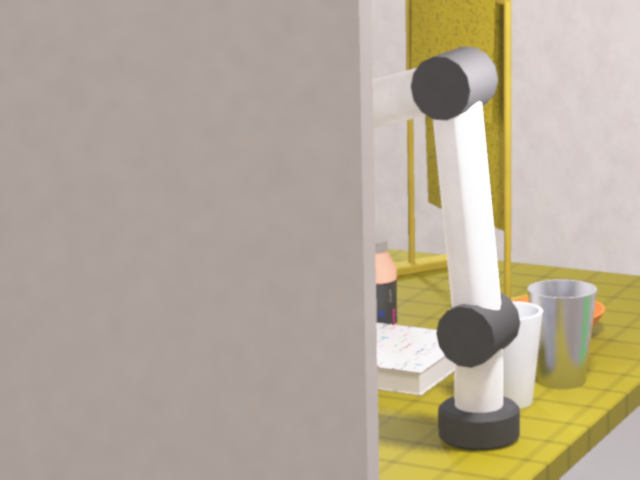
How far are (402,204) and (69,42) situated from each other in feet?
12.196

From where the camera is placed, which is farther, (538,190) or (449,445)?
(538,190)

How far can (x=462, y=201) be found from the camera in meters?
1.870

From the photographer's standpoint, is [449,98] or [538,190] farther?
[538,190]

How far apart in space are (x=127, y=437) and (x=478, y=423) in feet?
1.446

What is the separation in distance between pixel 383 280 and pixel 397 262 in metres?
0.313

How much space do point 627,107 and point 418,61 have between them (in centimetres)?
220.1

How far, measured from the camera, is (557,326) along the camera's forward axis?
6.770ft

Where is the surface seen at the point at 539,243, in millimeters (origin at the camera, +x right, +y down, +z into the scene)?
(553, 9, 4876)

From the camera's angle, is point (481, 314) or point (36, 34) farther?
point (481, 314)

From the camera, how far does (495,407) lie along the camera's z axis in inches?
75.58

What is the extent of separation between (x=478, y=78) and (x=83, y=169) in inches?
18.17

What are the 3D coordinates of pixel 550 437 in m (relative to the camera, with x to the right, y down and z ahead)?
(0.231, 0.198, 1.943)

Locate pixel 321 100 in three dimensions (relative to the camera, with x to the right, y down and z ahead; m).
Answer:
(0.001, -0.103, 1.434)

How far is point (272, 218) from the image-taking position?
4.848ft

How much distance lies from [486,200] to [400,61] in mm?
3277

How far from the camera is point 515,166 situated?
16.040 ft

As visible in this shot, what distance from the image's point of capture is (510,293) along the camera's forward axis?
2.375 m

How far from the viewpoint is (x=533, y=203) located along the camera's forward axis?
4.866m

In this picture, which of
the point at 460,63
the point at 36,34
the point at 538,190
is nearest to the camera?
the point at 36,34

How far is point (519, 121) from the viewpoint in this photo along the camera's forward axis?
4851 millimetres

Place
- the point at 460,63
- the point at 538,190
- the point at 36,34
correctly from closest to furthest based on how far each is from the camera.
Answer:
the point at 36,34
the point at 460,63
the point at 538,190

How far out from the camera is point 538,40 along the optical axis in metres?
4.755
